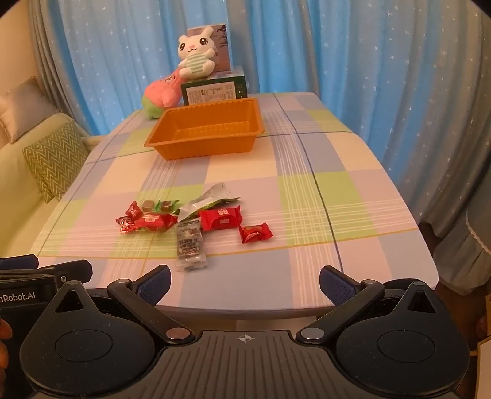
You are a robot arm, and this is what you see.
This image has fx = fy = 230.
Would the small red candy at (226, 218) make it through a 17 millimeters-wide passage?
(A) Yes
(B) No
(B) No

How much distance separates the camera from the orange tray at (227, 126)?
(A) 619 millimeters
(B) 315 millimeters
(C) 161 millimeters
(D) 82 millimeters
(A) 619 millimeters

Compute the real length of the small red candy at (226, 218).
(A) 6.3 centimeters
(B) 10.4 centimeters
(A) 6.3 centimeters

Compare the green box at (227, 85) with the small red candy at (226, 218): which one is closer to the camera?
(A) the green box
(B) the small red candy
(B) the small red candy

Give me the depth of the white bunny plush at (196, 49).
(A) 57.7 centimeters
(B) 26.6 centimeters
(A) 57.7 centimeters

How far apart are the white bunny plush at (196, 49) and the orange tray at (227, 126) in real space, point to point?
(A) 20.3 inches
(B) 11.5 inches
(B) 11.5 inches

